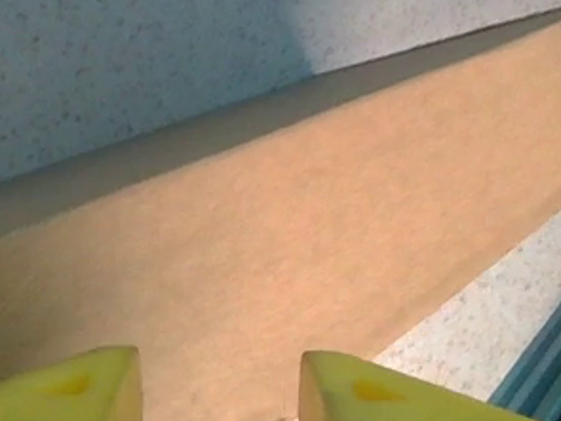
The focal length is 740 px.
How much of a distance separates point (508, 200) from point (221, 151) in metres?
0.09

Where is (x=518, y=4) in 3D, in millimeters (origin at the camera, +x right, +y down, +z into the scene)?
(176, -153, 552)

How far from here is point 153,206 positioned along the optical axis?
12.2 cm

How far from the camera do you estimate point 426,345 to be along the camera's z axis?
16.79 inches

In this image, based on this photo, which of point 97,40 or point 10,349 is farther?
point 97,40

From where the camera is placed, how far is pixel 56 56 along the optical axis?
0.28 meters

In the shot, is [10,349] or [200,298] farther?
[200,298]

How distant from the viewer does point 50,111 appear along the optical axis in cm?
28.1

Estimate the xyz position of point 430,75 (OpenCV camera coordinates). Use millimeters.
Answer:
(35, -32, 176)

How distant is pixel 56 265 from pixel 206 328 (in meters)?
0.03

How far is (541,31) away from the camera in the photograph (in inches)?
8.44

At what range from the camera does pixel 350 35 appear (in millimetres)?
413

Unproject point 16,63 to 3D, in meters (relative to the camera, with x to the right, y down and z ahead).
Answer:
(-0.102, -0.056, 0.272)

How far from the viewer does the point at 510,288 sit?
0.49 metres

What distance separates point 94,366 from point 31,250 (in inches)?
1.23

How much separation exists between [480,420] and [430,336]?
36.4cm

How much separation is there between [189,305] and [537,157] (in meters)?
0.12

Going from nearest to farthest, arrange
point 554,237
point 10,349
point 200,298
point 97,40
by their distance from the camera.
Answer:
point 10,349, point 200,298, point 97,40, point 554,237

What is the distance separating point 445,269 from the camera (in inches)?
6.70

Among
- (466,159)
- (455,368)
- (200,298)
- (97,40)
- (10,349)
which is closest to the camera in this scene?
(10,349)

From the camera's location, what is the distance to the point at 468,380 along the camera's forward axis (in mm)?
449
